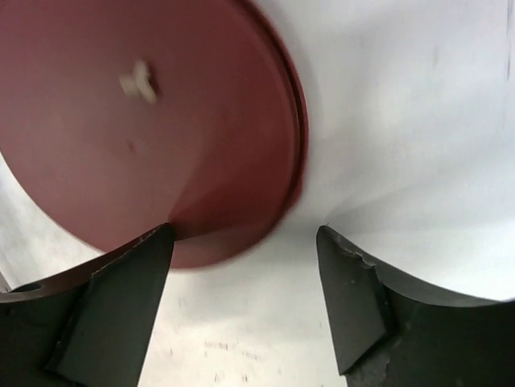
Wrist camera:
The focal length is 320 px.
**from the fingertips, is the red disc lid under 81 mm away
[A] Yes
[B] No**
[A] Yes

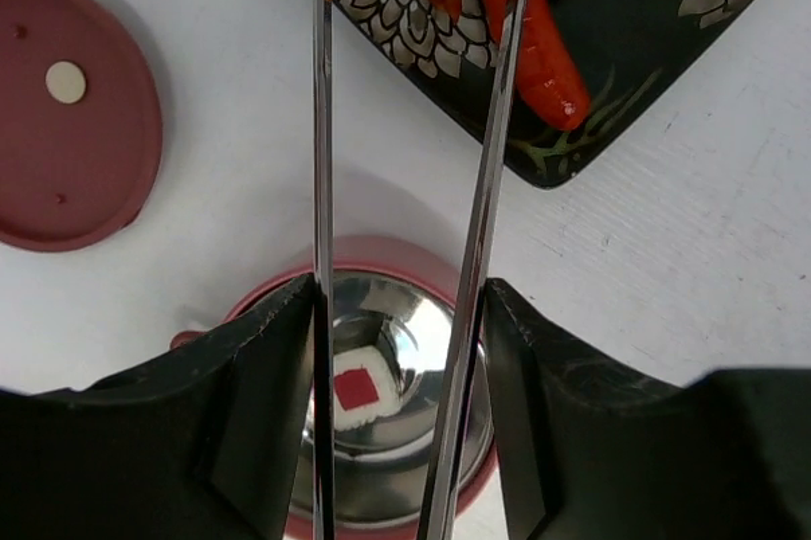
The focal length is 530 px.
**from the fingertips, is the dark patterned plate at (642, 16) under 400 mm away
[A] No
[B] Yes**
[B] Yes

